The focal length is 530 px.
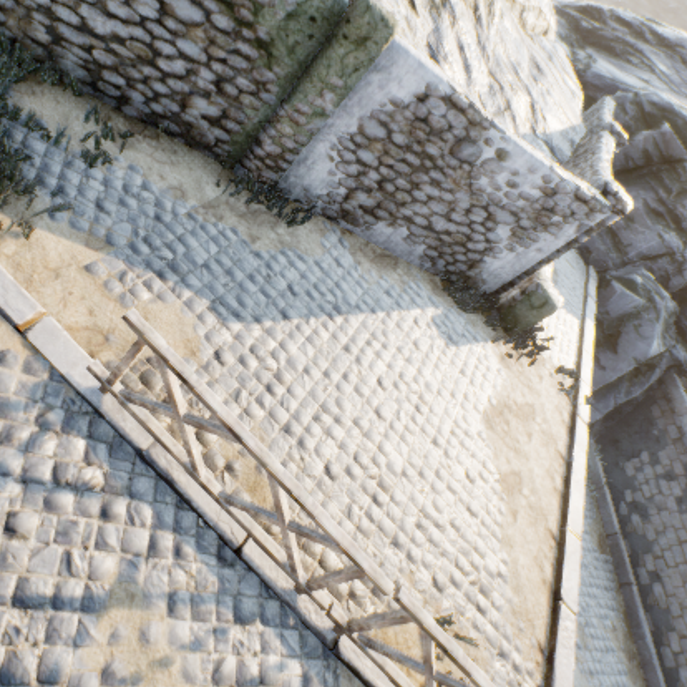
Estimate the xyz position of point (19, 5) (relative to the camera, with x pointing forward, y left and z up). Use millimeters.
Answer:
(6226, 4122, 4290)

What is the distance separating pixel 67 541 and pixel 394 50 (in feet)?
23.4

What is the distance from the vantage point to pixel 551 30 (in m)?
21.0

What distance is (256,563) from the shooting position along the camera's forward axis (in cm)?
544

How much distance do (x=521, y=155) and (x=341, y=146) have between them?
300cm

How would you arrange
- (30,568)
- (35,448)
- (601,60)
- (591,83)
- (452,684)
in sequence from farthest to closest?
1. (601,60)
2. (591,83)
3. (452,684)
4. (35,448)
5. (30,568)

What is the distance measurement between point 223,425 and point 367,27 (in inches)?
216

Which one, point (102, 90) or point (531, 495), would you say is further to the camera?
point (531, 495)

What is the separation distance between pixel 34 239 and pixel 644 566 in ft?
57.8

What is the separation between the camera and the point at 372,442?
7.56 m

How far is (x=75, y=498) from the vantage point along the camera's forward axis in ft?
15.1

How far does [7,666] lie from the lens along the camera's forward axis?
375 cm

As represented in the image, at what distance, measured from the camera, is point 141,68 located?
708cm

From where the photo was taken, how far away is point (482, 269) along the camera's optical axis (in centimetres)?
1129

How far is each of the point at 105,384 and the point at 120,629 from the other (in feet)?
7.21

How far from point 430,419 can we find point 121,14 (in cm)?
724

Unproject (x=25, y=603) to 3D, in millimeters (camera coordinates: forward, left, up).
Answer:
(4003, 2538, -2068)

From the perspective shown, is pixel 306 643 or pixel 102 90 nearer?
pixel 306 643

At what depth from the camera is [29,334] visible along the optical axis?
498 centimetres

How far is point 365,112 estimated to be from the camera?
26.3 ft

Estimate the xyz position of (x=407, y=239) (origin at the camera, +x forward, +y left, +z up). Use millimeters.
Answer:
(10342, -1167, 1996)

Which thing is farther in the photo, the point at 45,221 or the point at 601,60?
the point at 601,60

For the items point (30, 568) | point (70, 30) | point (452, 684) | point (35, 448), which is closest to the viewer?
point (30, 568)
